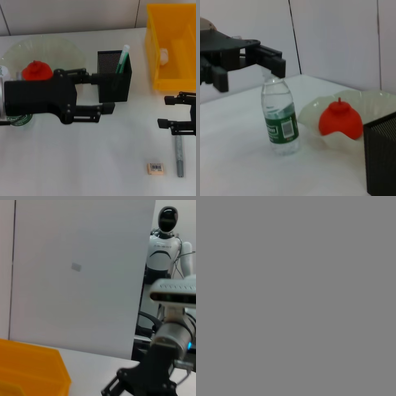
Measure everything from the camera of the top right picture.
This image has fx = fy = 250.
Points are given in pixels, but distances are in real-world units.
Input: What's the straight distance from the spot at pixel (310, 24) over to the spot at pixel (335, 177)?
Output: Somewhere around 0.590 m.
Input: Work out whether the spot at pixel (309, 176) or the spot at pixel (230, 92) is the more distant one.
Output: the spot at pixel (230, 92)
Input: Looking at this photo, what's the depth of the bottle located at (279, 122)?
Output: Looks like 0.442 m.
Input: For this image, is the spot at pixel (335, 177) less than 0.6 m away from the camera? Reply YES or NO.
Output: YES
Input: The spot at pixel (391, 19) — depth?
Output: About 0.580 m.
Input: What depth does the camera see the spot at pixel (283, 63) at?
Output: Roughly 0.316 m.
